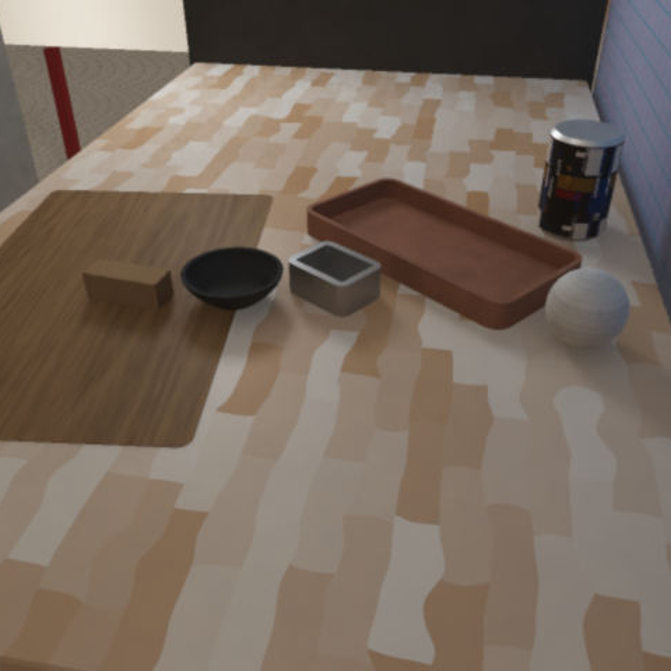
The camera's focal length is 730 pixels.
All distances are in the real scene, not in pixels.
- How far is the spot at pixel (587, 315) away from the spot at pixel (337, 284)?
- 211 mm.
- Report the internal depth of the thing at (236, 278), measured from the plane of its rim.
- 22 mm.
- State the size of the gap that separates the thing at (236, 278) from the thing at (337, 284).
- 6 mm.
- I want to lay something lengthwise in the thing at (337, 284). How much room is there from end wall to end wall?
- 60 mm.
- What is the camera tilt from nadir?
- 55 degrees.
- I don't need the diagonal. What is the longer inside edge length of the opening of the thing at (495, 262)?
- 259 mm.
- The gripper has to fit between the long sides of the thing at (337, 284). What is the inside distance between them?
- 43 mm.
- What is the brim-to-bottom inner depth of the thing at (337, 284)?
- 25 mm.
